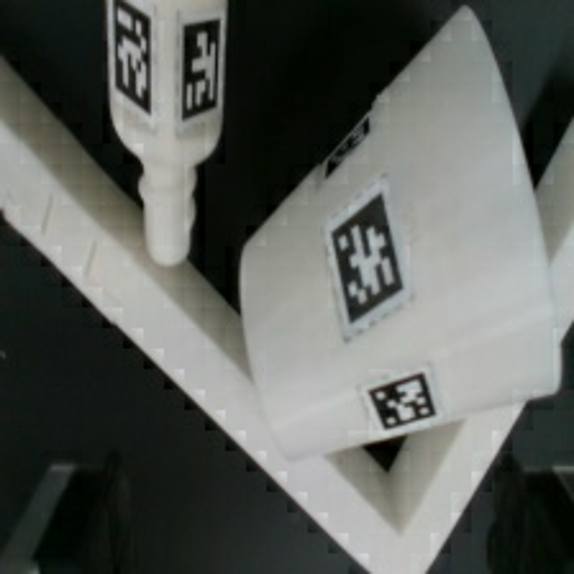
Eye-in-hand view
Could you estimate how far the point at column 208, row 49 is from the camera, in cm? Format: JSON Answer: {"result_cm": 15.7}
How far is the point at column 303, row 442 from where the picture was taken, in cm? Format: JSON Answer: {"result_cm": 16.1}
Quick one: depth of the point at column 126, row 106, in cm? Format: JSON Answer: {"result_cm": 15.7}
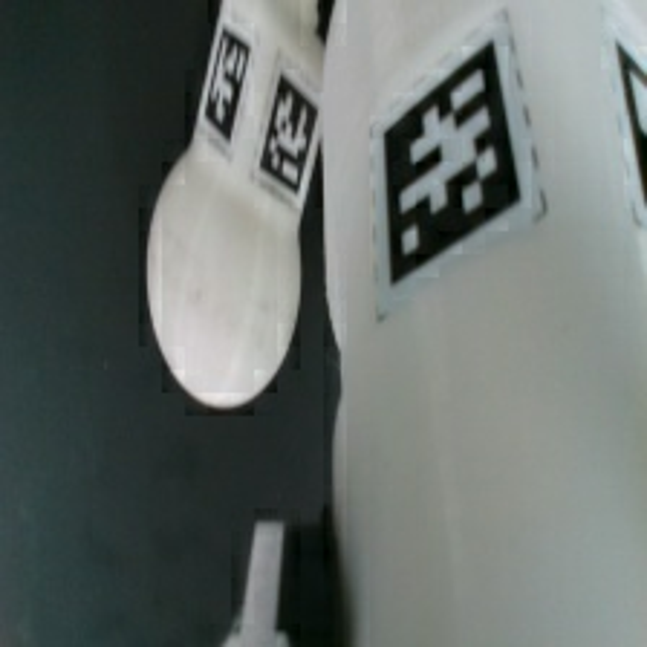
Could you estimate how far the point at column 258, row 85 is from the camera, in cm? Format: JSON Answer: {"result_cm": 15.9}
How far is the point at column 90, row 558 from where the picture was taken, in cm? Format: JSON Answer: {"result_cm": 24.8}
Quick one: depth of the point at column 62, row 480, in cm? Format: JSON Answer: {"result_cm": 23.9}
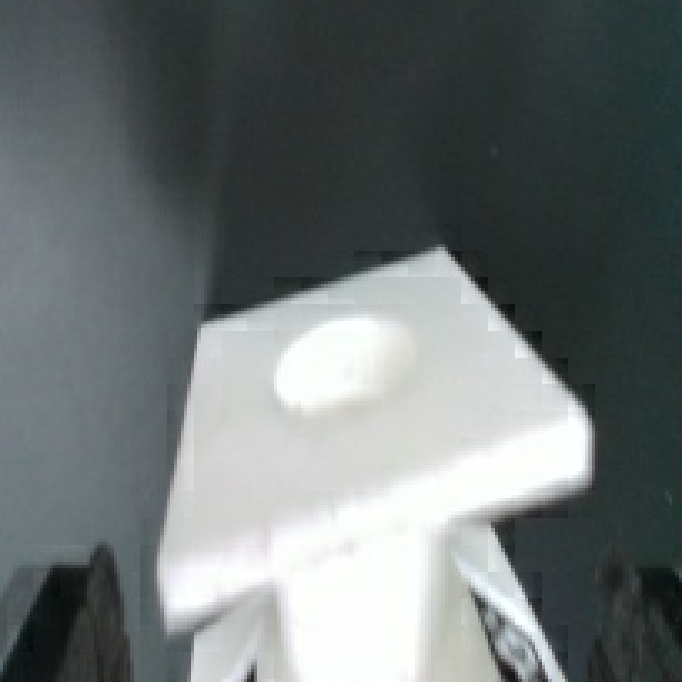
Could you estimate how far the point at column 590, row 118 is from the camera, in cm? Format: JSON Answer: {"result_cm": 11.4}
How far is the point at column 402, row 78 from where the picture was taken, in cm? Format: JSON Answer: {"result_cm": 10.2}
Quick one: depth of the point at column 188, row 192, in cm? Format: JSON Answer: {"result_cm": 10.1}
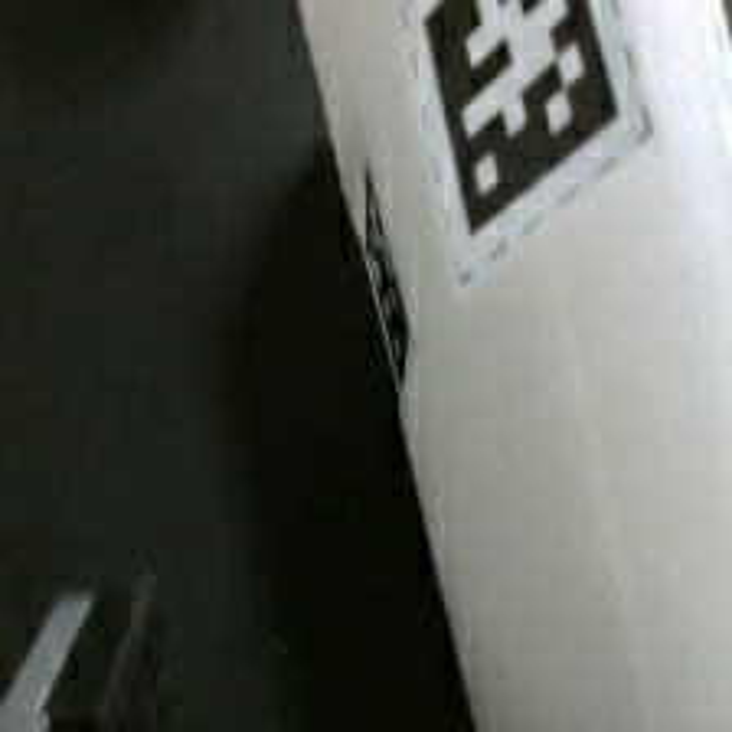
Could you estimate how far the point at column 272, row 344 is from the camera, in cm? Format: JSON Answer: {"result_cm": 12.1}
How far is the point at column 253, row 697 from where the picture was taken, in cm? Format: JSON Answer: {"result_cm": 9.8}
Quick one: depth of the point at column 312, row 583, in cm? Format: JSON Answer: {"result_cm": 10.6}
